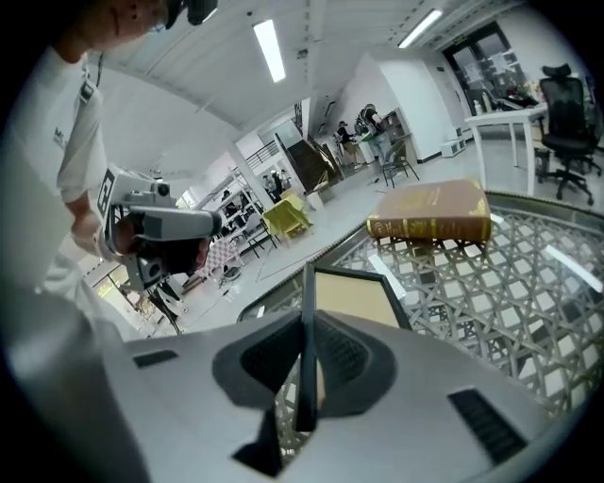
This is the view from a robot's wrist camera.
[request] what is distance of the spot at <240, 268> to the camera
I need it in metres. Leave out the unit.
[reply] 2.815
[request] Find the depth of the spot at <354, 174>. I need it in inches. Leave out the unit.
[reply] 130.0
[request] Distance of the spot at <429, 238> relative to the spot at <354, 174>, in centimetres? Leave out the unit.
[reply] 362.7
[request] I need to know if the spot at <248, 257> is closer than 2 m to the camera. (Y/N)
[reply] N
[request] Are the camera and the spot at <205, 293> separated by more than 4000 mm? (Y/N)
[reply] N
